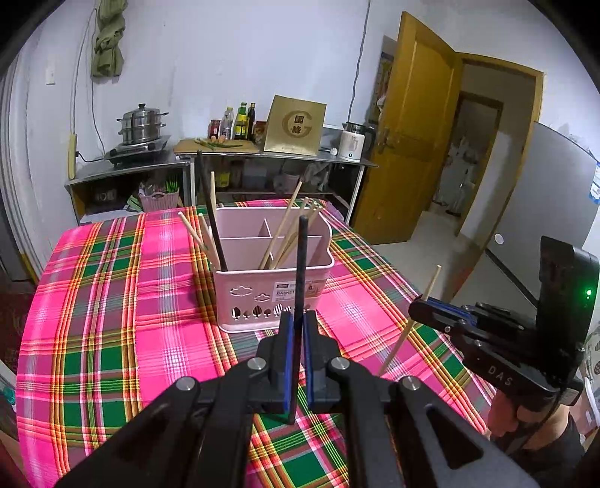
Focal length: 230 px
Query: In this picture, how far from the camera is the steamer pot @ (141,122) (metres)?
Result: 0.829 m
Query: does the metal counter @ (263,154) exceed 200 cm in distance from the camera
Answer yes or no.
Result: no
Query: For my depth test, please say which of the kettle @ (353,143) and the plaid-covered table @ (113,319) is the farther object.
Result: the kettle
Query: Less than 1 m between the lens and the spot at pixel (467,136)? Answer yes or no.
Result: no
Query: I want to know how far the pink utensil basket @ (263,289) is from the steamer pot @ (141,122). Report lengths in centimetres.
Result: 118.8 cm
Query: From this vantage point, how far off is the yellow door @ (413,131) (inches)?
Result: 53.0 in
